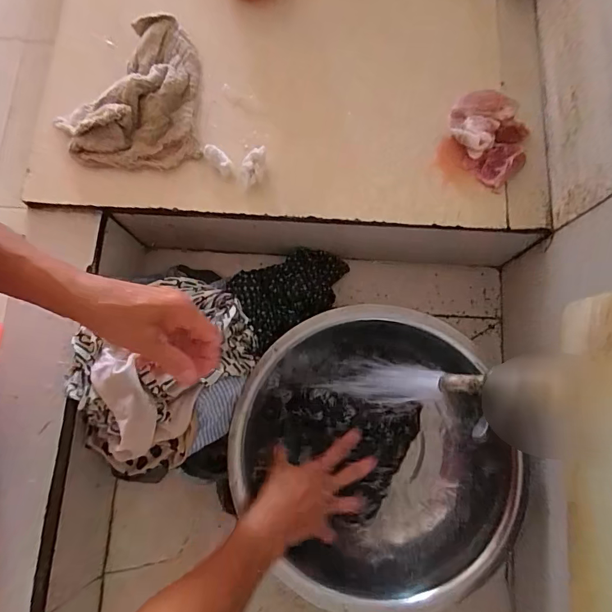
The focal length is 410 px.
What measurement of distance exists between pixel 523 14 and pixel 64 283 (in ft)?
2.263

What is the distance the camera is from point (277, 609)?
53.9cm

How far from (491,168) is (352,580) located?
0.529 metres

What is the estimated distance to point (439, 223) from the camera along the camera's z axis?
1.603ft

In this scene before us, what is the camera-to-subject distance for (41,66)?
57.51 inches

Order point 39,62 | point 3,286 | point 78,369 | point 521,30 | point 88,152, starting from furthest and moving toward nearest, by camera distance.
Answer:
point 39,62, point 521,30, point 88,152, point 78,369, point 3,286

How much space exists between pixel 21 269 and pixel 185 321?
0.129m

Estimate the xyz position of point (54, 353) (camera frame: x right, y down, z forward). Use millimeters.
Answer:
(-290, 55, 469)

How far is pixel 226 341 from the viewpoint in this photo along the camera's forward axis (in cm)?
47.5

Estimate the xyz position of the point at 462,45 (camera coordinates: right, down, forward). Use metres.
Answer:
(0.242, -0.404, 0.630)

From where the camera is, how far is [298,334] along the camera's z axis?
19.80 inches

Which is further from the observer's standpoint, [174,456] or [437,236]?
[437,236]

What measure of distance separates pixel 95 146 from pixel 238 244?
0.214 m

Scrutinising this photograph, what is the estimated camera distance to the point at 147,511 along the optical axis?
1.774 ft

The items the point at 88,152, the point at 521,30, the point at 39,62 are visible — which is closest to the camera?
the point at 88,152

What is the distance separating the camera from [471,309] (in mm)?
603

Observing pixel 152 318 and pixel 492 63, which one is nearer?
pixel 152 318

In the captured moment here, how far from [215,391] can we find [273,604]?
1.028 ft

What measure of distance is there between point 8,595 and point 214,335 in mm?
362

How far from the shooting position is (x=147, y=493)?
0.546 meters

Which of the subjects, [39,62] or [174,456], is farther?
[39,62]

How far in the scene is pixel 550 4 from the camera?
540 millimetres

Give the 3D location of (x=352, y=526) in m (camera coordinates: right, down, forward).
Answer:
(0.060, 0.287, 0.527)
